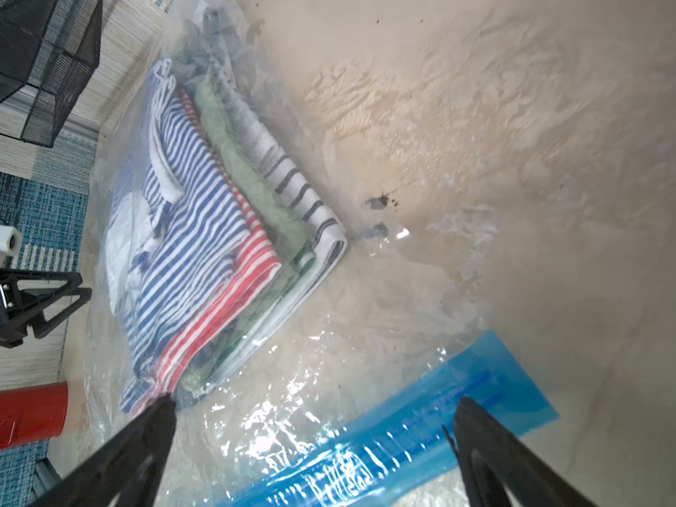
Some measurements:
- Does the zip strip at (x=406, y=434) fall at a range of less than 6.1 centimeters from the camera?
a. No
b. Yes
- a
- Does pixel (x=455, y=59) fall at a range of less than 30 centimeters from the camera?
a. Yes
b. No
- a
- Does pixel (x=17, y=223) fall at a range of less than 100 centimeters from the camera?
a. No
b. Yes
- b
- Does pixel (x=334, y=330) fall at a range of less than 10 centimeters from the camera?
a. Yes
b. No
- b
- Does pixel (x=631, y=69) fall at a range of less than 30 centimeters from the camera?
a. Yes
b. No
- a
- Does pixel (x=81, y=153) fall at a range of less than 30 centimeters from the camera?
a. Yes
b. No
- b
